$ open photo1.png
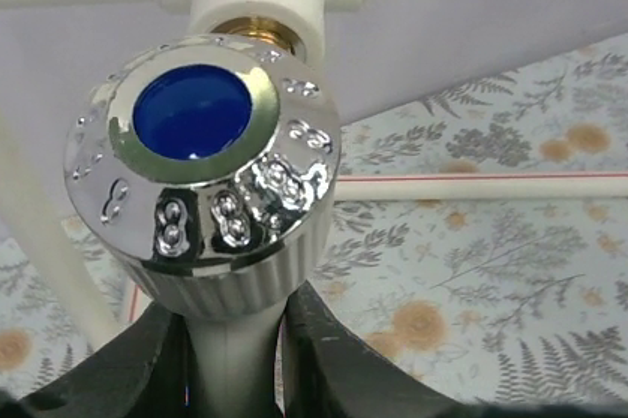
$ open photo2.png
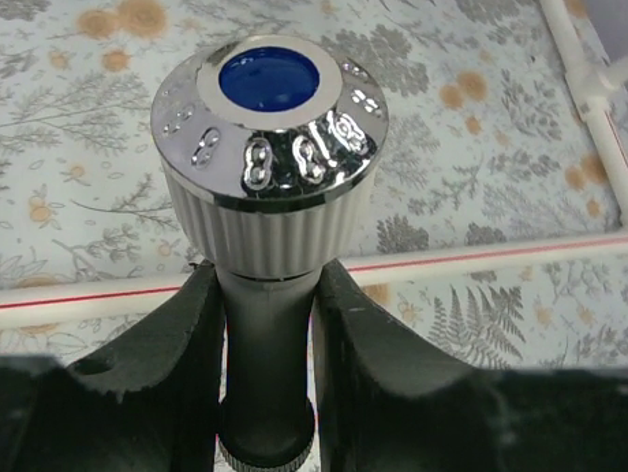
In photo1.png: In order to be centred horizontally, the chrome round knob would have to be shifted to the right.
